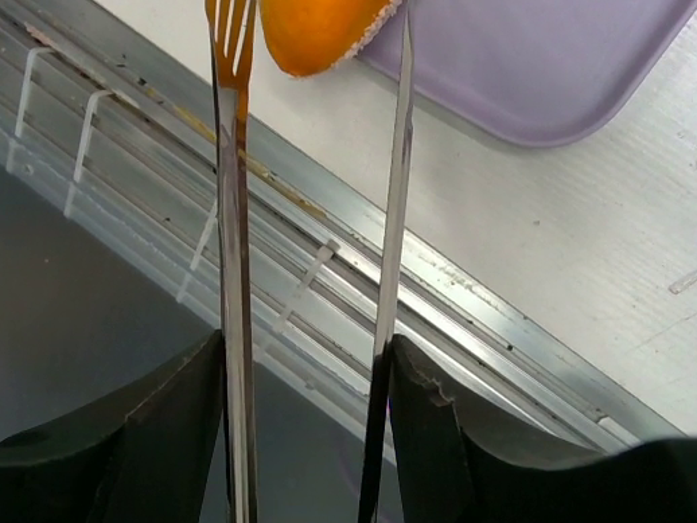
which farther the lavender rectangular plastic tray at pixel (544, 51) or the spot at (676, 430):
spot at (676, 430)
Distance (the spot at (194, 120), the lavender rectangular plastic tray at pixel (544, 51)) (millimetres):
185
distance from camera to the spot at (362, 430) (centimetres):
34
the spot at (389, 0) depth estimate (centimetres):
21
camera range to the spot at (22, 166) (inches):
14
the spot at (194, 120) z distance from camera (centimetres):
30
